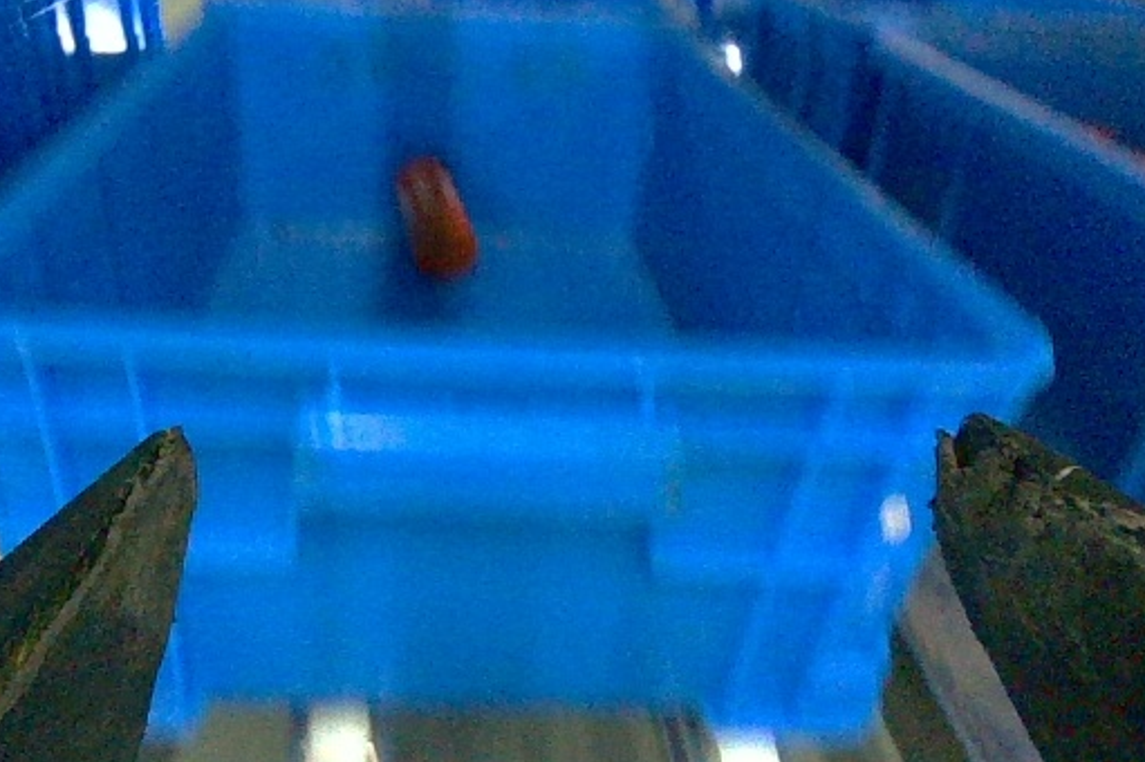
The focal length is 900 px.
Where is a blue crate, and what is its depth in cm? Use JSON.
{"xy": [617, 469], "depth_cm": 24.3}
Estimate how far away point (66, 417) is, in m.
0.244
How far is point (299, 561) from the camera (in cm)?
26.9
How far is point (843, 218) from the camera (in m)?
0.352
